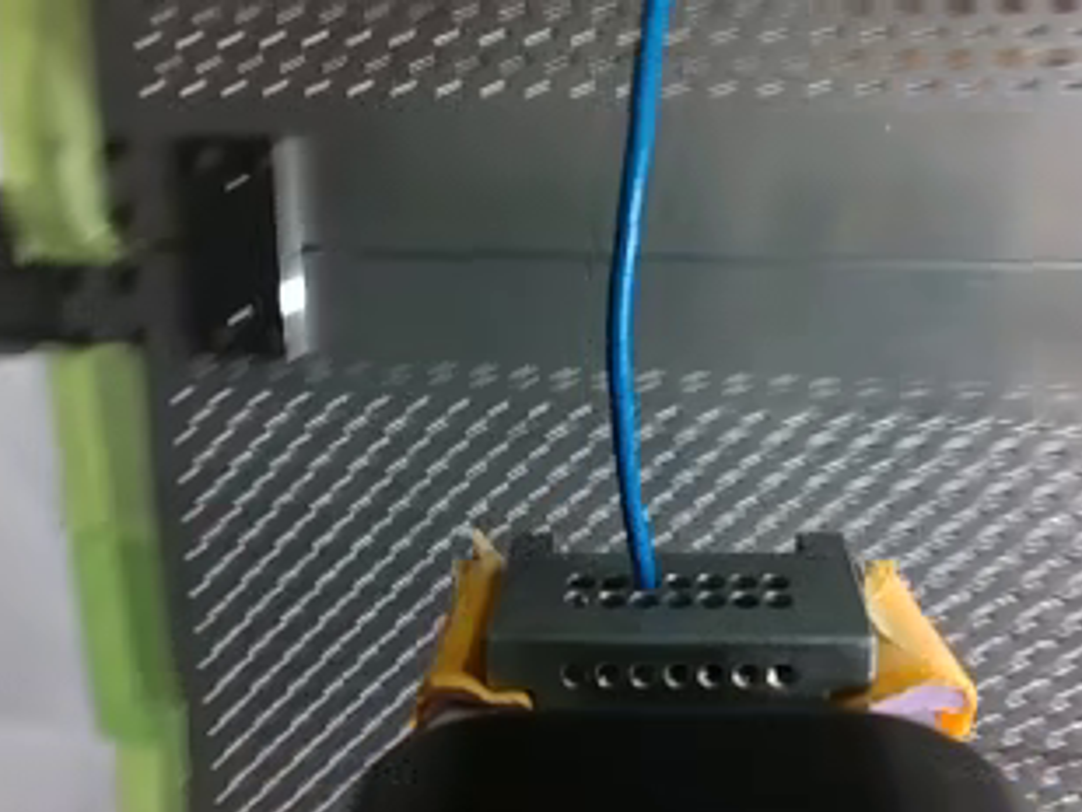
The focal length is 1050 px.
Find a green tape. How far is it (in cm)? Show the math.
Location: (54, 194)
Opposite edges: (2, 138), (100, 125)
Apparent size = √((100 - 2)² + (138 - 125)²) = 99 px
Physical size ≈ 4.7 cm
Distance from the camera = focal length × physical size / apparent size = 1050 × 4.7 / 99 = 49.8 cm
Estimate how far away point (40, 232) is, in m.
0.505
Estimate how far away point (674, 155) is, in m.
0.453
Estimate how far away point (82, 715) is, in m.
0.582
